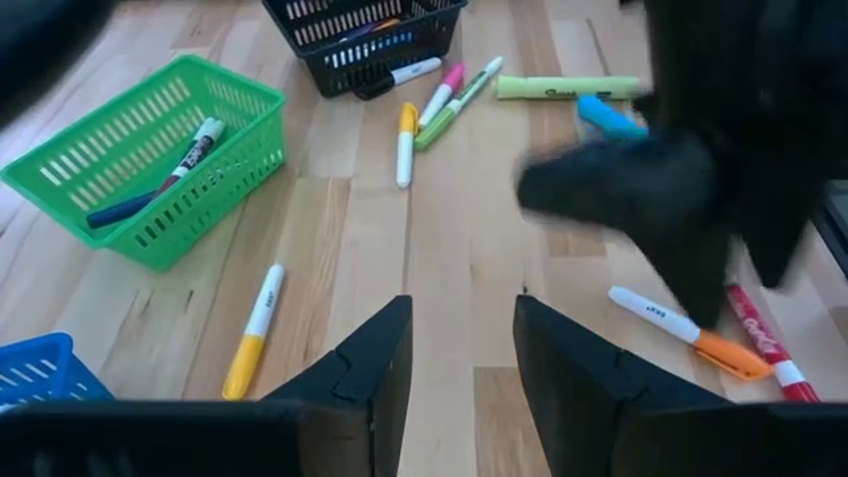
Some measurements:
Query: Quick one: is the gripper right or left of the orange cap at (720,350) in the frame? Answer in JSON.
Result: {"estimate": "left"}
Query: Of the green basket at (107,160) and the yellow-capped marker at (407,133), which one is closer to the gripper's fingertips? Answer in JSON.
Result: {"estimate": "yellow-capped marker"}
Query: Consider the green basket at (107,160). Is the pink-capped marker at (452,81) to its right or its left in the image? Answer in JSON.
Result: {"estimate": "right"}
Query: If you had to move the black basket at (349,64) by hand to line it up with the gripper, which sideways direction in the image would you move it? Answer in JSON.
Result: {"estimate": "right"}
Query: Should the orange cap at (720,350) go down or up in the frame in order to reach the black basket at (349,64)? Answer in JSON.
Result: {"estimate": "up"}
